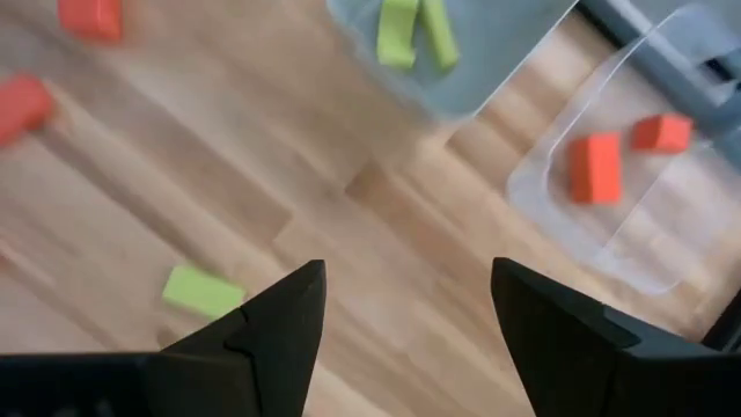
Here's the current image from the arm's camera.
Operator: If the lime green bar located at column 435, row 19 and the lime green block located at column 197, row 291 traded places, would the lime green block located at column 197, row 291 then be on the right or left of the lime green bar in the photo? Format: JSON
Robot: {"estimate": "right"}
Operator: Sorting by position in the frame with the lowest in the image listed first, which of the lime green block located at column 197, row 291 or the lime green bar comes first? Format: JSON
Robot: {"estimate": "the lime green block"}
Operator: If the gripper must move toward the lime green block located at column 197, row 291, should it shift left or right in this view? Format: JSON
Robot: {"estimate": "left"}
